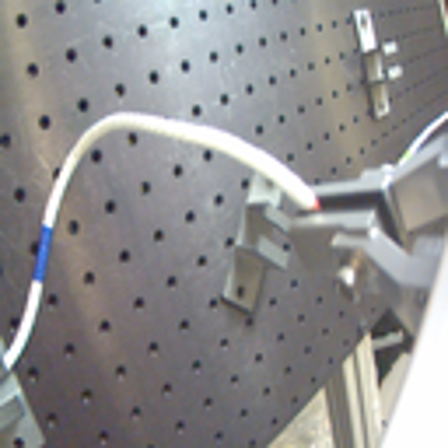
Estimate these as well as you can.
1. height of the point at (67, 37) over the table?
~0.0 centimetres
